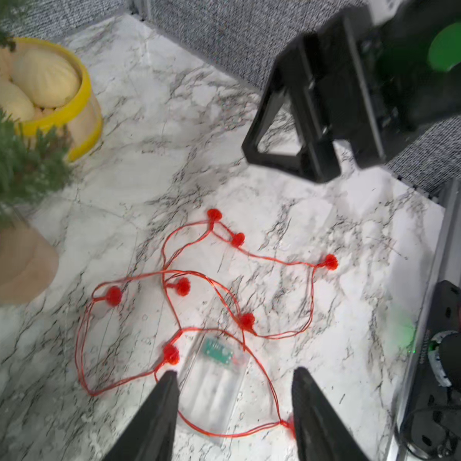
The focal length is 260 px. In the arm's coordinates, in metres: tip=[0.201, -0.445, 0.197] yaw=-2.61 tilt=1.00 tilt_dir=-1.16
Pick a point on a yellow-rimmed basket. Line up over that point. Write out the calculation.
Yellow-rimmed basket: at (77, 117)
Going straight down, the gripper lands at: (197, 387)
Gap right in the picture ≈ -0.164 m
Gap up in the picture ≈ 0.267 m
Picture right, in the arm's axes = (cos(yaw), sin(yaw)) = (cos(-2.61), sin(-2.61)) = (-0.862, -0.507)
Picture up, in the arm's axes = (-sin(yaw), cos(yaw)) = (0.507, -0.862)
Move = gap right × picture right + gap up × picture up = -0.164 × (-0.862, -0.507) + 0.267 × (0.507, -0.862) = (0.277, -0.147) m
New position = tip + move = (0.201, -0.445) + (0.277, -0.147) = (0.478, -0.592) m
Length of the move = √(0.277² + (-0.147)²) = 0.314 m
Lined up to begin with (within 0.02 m)? 0.314 ≥ 0.02, so no
